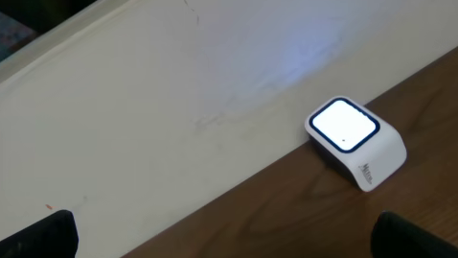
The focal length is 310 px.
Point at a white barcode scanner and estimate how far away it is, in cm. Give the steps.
Location: (356, 140)
Edges: (322, 107), (390, 174)
Apparent size = sqrt((390 - 322)**2 + (174 - 107)**2) = 95 px
Physical size ~ 13.5 cm
Depth = focal length * physical size / apparent size = 310 * 13.5 / 95 = 44.1 cm
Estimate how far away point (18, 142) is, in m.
0.439
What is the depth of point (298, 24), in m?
0.473
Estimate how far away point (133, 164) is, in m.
0.501
